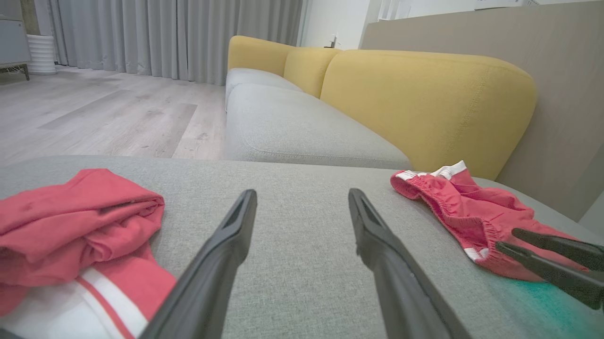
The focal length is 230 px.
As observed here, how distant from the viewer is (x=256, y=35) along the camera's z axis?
10.302 feet

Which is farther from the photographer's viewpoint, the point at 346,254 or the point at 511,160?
the point at 511,160

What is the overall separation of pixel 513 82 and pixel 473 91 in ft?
0.400

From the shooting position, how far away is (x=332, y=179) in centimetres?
39.3

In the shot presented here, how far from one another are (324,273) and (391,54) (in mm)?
1087

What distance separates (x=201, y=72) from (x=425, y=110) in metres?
3.257

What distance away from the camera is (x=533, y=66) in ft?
2.380

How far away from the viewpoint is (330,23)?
2256mm

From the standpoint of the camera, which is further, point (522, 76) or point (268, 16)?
point (268, 16)

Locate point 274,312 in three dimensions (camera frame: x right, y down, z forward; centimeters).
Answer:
(-2.1, 10.1, 17.3)

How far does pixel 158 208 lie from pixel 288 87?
1560 mm

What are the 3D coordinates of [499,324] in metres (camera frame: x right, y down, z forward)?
(0.178, 0.131, 0.198)

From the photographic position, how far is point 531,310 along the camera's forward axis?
8.56 inches

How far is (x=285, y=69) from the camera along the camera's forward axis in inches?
99.74

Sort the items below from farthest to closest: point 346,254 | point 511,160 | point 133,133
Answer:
1. point 133,133
2. point 511,160
3. point 346,254

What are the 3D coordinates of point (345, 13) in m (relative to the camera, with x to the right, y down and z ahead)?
(0.376, -1.454, 1.968)

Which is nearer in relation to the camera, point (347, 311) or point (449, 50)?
point (347, 311)

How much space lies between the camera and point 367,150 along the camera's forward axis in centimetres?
69.5

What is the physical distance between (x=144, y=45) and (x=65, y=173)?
347.4 centimetres

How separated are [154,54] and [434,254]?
3749 mm

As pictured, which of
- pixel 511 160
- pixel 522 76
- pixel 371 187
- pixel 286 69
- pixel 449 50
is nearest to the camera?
pixel 371 187

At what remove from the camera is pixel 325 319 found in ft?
0.576

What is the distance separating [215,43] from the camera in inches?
119.96
